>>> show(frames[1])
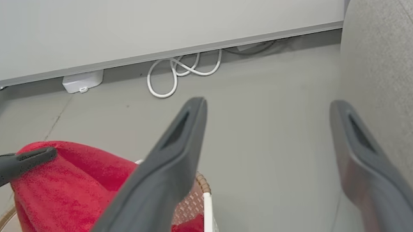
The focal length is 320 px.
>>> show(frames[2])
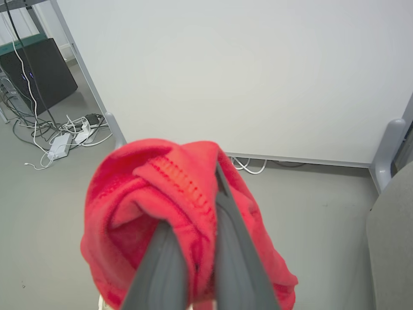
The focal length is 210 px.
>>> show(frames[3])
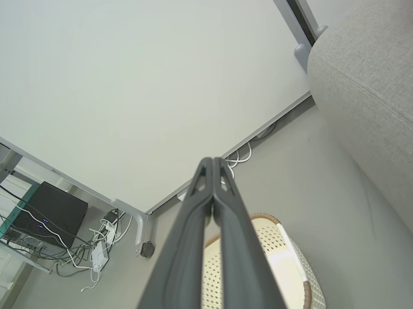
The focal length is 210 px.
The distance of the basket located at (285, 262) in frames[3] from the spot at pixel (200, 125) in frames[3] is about 509 millimeters.
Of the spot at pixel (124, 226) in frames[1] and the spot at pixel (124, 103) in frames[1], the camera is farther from the spot at pixel (124, 103) in frames[1].
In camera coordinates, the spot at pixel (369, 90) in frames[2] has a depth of 516 millimeters.
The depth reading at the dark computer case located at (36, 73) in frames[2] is 1530 millimeters.
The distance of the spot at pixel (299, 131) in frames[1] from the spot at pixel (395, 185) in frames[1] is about 560 millimeters.
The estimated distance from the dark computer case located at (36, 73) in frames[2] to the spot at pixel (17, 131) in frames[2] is 466 millimeters.
